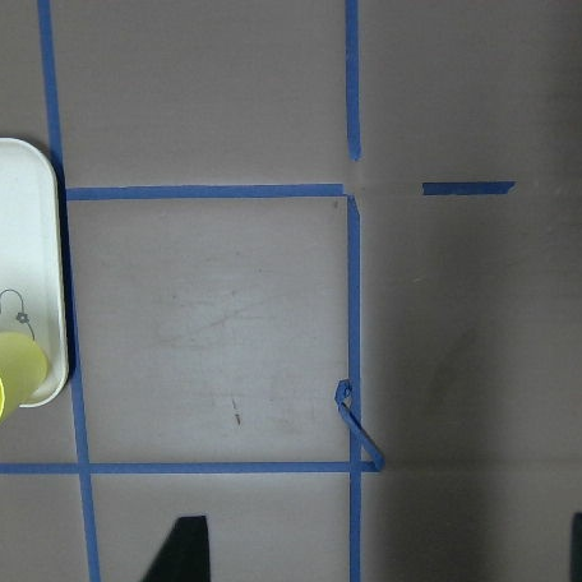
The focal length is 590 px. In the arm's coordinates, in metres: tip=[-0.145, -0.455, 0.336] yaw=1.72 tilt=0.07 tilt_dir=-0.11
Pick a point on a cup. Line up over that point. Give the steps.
Cup: pixel (8, 373)
Where the gripper would land: (369, 308)
Offset right in the image ≈ -0.268 m
Offset up in the image ≈ -0.035 m
Image right, in the arm's axes = (cos(yaw), sin(yaw)) = (cos(1.72), sin(1.72)) = (-0.149, 0.989)
Image up, in the arm's axes = (-sin(yaw), cos(yaw)) = (-0.989, -0.149)
Move = offset right · image right + offset up · image up = -0.268 · (-0.149, 0.989) + (-0.035) · (-0.989, -0.149) = (0.075, -0.260) m
Goal = tip + move = (-0.145, -0.455) + (0.075, -0.260) = (-0.070, -0.715) m
Distance to move = √(0.075² + (-0.260)²) = 0.271 m
Lined up before moving (within 0.02 m)? 0.271 ≥ 0.02, so no
